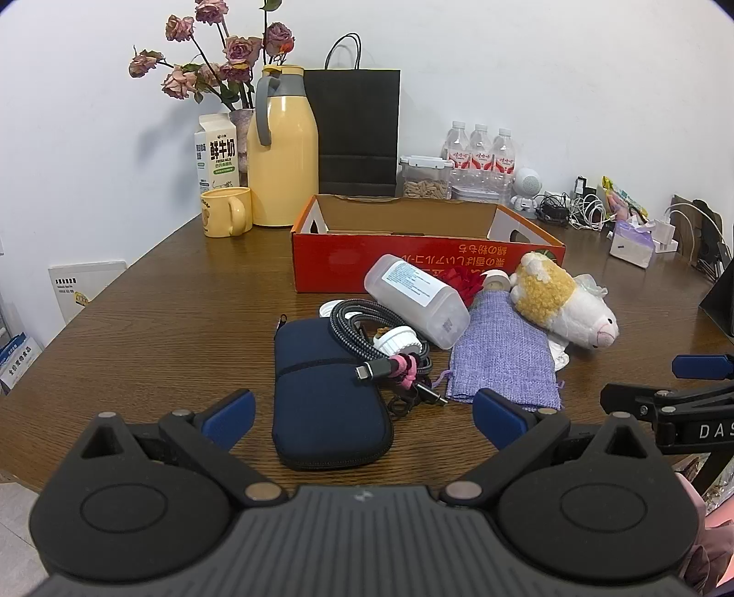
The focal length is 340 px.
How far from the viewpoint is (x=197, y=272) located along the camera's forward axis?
1.431ft

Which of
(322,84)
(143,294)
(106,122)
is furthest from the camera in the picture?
(106,122)

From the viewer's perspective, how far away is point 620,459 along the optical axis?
5.7 cm

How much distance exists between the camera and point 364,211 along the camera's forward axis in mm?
560

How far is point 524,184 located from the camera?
2.539 feet

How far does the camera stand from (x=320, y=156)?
69.4 centimetres

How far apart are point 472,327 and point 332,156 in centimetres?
54.7

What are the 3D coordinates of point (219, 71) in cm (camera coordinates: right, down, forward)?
(-28.3, -45.6, 50.8)

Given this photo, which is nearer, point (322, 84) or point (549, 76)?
point (322, 84)

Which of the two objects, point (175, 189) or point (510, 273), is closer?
point (510, 273)

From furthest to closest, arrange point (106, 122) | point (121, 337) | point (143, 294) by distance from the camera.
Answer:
point (106, 122) > point (143, 294) > point (121, 337)

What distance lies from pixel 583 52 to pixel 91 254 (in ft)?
5.425

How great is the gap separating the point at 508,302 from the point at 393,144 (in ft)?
1.662

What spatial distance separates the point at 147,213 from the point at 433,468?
3.253 feet

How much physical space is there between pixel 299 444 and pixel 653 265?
2.693ft

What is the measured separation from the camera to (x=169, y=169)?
2.527 feet

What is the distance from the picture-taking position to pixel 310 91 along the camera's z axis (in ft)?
2.061

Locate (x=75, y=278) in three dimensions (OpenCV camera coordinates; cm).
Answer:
(-102.0, -10.0, 88.3)

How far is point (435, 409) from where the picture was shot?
23.7 centimetres

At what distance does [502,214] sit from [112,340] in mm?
592

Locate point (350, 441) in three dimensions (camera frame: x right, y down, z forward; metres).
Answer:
(-0.008, 0.075, 0.182)

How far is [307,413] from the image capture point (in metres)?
0.195

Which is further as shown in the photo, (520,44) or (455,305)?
(520,44)
